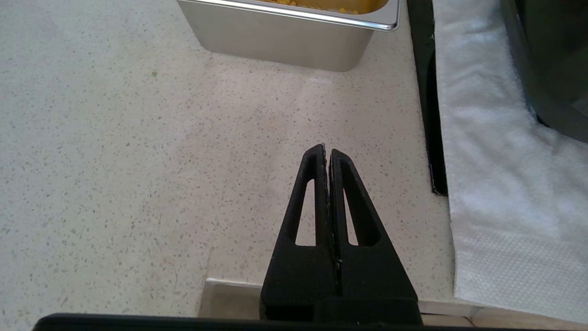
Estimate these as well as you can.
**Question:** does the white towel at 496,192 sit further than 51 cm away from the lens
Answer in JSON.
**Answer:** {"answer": false}

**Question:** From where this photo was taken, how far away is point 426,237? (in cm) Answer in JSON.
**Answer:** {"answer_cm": 27.1}

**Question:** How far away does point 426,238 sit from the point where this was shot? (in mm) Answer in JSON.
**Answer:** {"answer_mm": 271}

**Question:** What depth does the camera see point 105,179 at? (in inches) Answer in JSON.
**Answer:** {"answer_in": 11.4}

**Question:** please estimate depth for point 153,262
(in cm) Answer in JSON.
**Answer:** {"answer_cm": 25.8}

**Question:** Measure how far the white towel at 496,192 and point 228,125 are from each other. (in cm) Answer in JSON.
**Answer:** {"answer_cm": 27.7}

